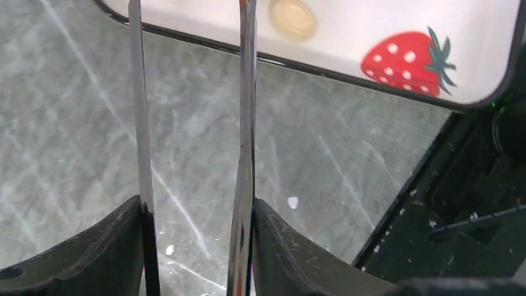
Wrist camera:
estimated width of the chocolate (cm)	3
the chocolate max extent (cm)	4
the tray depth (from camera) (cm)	32
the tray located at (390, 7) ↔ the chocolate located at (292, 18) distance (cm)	9
